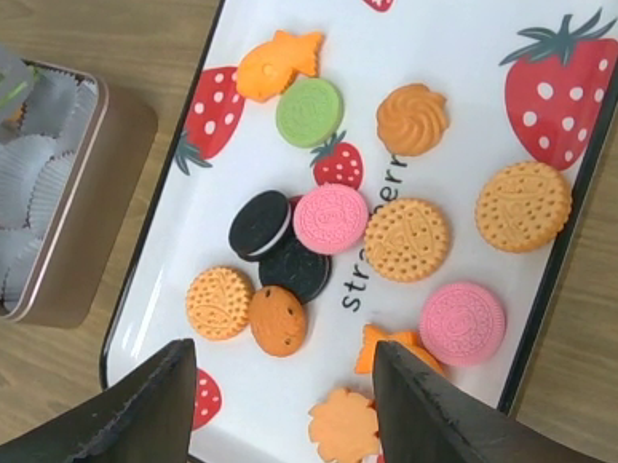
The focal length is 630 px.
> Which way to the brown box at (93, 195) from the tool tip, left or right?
Left
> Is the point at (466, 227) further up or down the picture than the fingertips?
Up
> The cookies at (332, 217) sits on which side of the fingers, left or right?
Right
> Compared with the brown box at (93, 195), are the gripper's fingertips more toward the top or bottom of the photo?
Bottom
